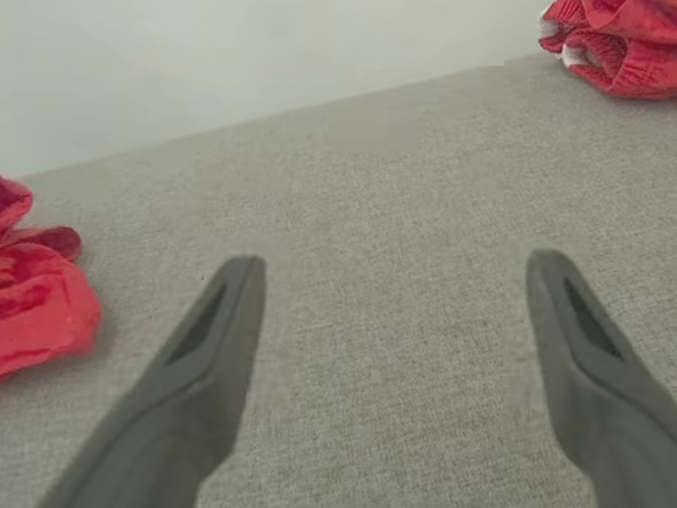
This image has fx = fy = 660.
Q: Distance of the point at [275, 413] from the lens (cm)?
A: It's about 21.6 centimetres away.
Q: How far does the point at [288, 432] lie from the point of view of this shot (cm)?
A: 20.8 centimetres from the camera.
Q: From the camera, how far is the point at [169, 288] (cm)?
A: 28.3 centimetres or so.
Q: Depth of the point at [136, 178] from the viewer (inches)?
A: Around 15.7 inches.
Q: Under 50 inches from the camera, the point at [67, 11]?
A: yes
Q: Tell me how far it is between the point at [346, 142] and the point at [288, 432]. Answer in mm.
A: Around 203 millimetres.
